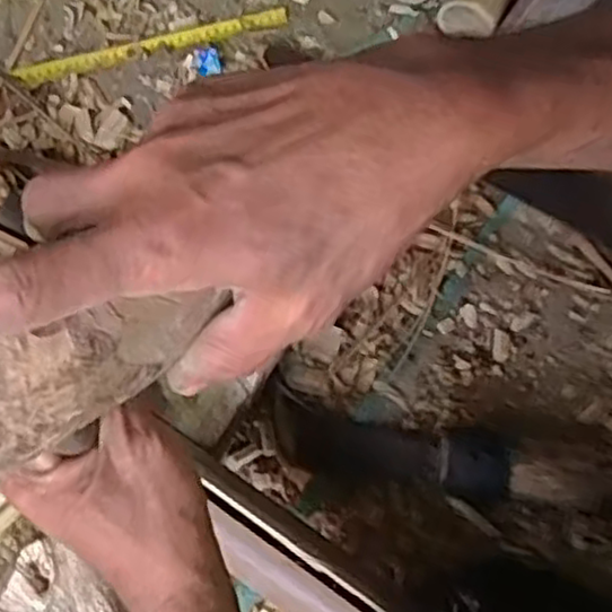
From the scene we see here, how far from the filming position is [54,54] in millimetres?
734

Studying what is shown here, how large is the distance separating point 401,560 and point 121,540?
0.309m

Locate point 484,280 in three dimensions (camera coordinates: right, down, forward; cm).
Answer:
(15.0, -2.4, 69.1)

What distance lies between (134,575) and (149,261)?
0.165m

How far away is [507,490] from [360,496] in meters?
0.103

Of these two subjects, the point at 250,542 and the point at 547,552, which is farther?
the point at 547,552

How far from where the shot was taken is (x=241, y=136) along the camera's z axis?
238 millimetres

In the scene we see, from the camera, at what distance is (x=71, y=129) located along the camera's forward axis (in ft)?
2.248

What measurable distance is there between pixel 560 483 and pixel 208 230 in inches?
17.34

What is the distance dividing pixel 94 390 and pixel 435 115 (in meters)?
0.138

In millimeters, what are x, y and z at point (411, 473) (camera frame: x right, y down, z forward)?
(75, 121, 609)

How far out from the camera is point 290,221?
231mm

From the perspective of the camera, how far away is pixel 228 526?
503 millimetres

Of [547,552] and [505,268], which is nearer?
[547,552]

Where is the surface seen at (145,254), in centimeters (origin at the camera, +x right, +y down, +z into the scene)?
(-4.9, -1.6, 23.0)

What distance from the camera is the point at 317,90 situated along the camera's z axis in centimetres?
23.8

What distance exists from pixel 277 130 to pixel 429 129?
0.149 feet

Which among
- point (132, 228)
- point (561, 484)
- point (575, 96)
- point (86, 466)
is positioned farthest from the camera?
point (561, 484)

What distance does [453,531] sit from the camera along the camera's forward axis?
0.601 m

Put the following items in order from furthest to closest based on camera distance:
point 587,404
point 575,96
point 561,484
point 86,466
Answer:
point 587,404
point 561,484
point 86,466
point 575,96

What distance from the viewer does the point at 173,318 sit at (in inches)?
10.34

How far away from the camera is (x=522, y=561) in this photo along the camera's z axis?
59.5 cm

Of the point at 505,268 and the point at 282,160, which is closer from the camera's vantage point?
the point at 282,160
